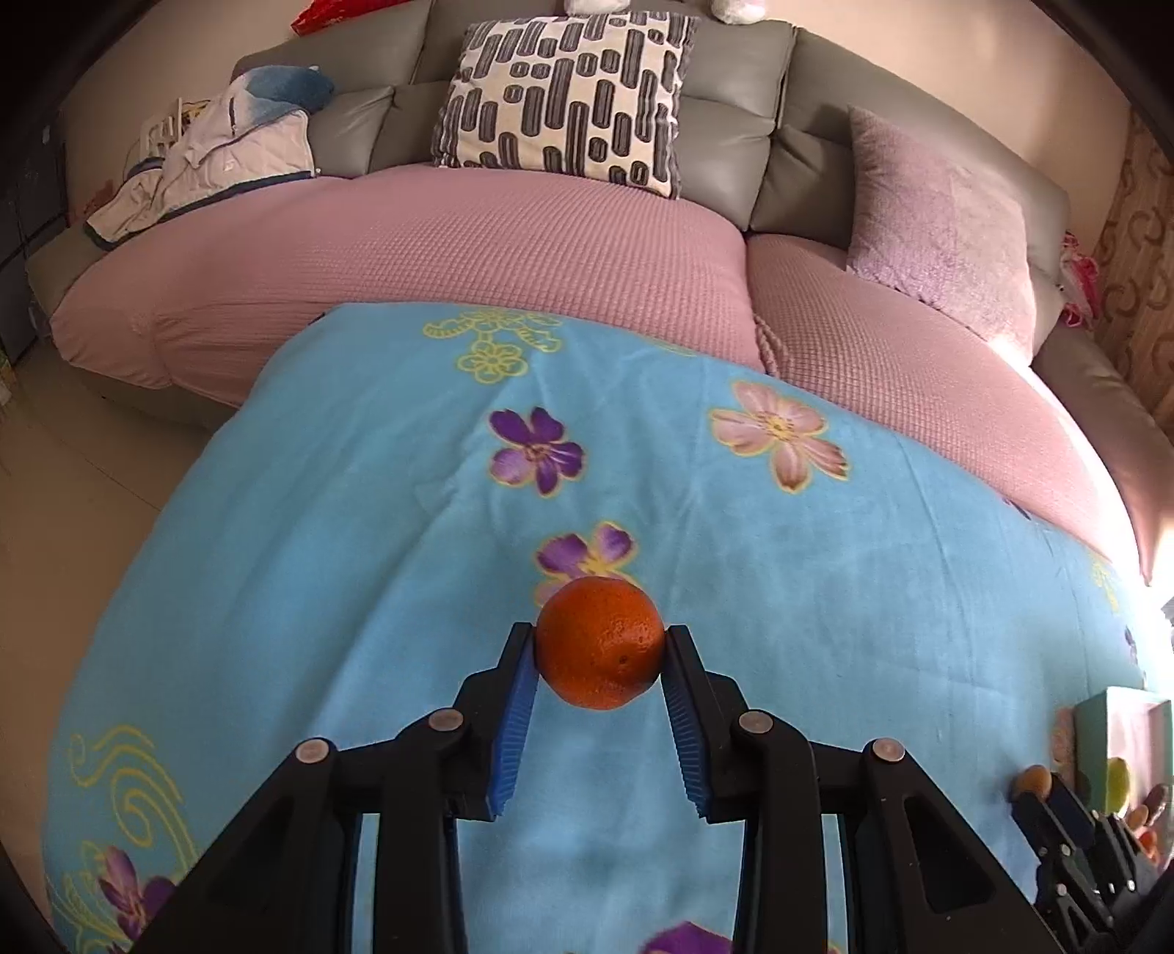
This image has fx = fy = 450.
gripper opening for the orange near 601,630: 0.03 m
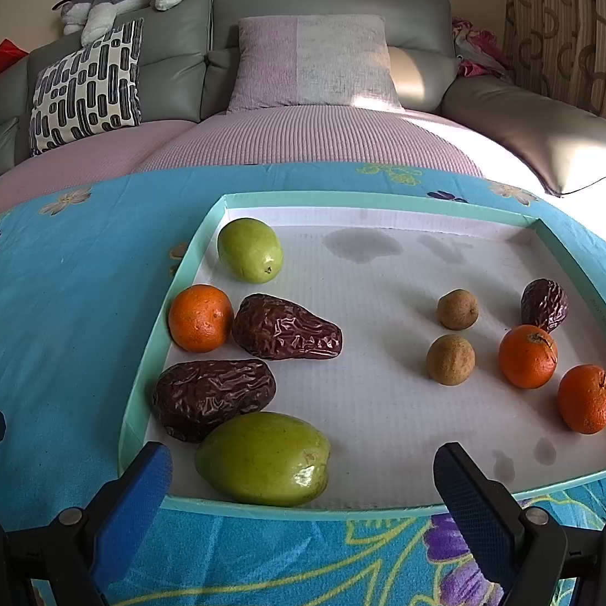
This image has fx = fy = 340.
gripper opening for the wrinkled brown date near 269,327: 0.03 m
